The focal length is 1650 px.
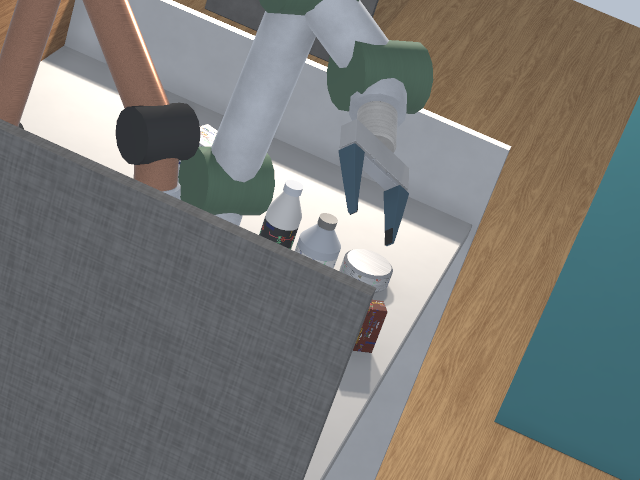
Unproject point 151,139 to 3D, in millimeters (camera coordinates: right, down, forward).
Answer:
(-215, -128, 2110)

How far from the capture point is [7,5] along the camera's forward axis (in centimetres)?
281.6

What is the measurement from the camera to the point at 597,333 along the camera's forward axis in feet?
12.693

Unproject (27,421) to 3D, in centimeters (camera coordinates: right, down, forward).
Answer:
(-35.5, 22.0, 200.7)

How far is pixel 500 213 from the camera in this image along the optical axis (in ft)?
16.418

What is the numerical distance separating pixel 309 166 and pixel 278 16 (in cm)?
77.2

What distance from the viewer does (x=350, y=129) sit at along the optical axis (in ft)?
7.204

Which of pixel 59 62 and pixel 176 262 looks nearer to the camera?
pixel 176 262

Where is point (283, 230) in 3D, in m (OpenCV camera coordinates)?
(-0.058, -0.015, 2.623)

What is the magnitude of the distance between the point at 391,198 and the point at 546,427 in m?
1.915

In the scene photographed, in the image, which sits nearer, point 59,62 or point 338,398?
point 338,398

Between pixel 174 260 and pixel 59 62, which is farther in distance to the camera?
pixel 59 62

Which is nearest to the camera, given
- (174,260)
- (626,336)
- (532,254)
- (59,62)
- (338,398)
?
(174,260)

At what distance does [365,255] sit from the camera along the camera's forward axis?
2766mm

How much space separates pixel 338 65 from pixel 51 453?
0.681 meters

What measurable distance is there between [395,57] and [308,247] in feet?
1.412

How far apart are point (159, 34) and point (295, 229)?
0.641m

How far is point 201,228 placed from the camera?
1.813 meters

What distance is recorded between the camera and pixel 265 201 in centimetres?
249.9

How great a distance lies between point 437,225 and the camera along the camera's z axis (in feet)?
9.853

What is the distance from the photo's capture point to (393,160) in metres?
2.244

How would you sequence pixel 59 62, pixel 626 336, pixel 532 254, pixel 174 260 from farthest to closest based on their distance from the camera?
pixel 532 254, pixel 626 336, pixel 59 62, pixel 174 260

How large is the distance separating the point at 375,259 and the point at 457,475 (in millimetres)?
1209
